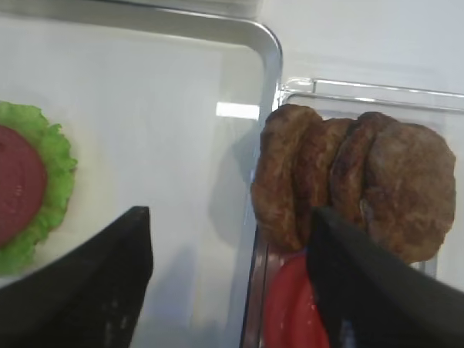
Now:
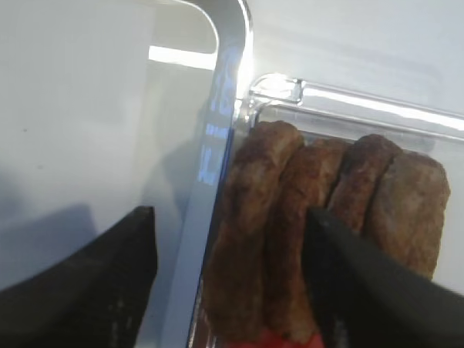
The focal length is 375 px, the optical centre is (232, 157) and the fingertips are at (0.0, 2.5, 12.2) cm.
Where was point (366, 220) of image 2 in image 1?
[364, 161]
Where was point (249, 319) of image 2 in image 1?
[282, 218]
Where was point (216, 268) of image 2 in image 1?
[256, 180]
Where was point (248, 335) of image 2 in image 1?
[283, 233]
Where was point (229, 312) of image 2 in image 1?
[265, 205]
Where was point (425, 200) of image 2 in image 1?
[408, 147]
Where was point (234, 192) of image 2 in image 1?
[265, 136]
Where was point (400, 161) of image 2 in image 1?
[391, 125]
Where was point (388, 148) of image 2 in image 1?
[381, 118]
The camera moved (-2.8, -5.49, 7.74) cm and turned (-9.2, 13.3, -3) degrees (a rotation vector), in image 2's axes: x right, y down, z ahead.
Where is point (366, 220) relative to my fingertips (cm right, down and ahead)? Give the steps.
Match in image 1: (364, 161)
Lens distortion: small
Corrected for the turn = (364, 161) rotated by (9.2, -13.3, 3) degrees = (274, 106)
Disparity in y = 106 − 220 = -114 px
Pixels from centre = 106 − 157 = -51 px
Depth = (focal length × move down − pixels from centre × move ahead) ÷ disparity = (375 × (-5.49) − (-51) × 7.74) ÷ (-114) = (-2058.75 − (-394.74)) ÷ (-114) = -1664.01 ÷ (-114) = 14.6 cm
Right of the camera = (x − centre x) × depth ÷ focal length = (366 − 232) × 14.6 ÷ 375 = 5.2 cm
Down from the camera = (y − centre y) × depth ÷ focal length = (220 − 157) × 14.6 ÷ 375 = 2.5 cm
From the fingertips = (right, down, depth) − fingertips = (5.2, 2.5, 14.6) − (0.0, 2.5, 12.2) = (5.2, 0.0, 2.4) cm
Between the fingers? no
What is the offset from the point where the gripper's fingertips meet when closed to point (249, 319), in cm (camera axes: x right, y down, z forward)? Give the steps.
Match in image 1: (282, 218)
Lens distortion: small
Corrected for the turn = (282, 218) rotated by (9.2, -13.3, 3) degrees = (193, 157)
Disparity in y = 157 − 319 = -162 px
Pixels from centre = 157 − 157 = 0 px
Depth = (focal length × move down − pixels from centre × move ahead) ÷ disparity = (375 × (-5.49) − 0 × 7.74) ÷ (-162) = (-2058.75 − 0) ÷ (-162) = -2058.75 ÷ (-162) = 12.7 cm
Right of the camera = (x − centre x) × depth ÷ focal length = (249 − 232) × 12.7 ÷ 375 = 0.6 cm
Down from the camera = (y − centre y) × depth ÷ focal length = (319 − 157) × 12.7 ÷ 375 = 5.5 cm
From the fingertips = (right, down, depth) − fingertips = (0.6, 5.5, 12.7) − (0.0, 2.5, 12.2) = (0.6, 3.0, 0.5) cm
Between the fingers? no
